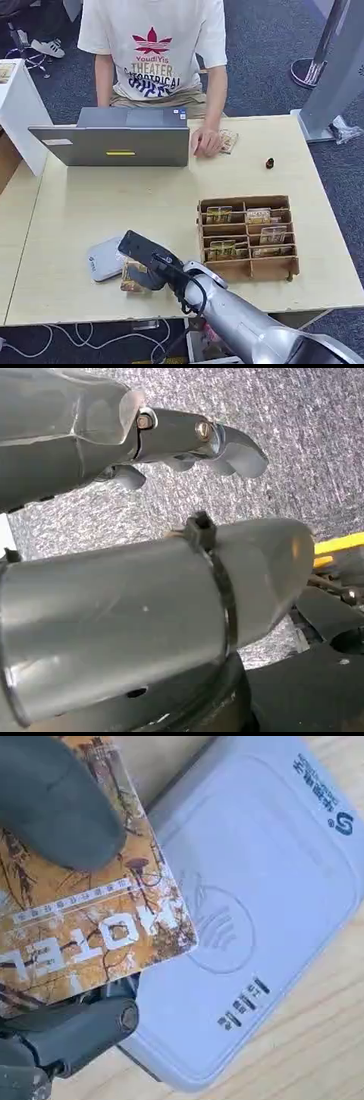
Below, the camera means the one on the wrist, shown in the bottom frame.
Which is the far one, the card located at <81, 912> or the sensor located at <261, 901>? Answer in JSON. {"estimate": "sensor"}
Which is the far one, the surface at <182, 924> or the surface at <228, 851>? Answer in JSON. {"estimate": "surface at <228, 851>"}
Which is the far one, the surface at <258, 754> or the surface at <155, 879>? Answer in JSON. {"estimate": "surface at <258, 754>"}
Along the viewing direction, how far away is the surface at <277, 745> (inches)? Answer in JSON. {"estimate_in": 6.7}
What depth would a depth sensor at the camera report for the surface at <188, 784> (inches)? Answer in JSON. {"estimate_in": 6.3}
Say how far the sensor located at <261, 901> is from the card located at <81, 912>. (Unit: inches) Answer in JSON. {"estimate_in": 2.9}
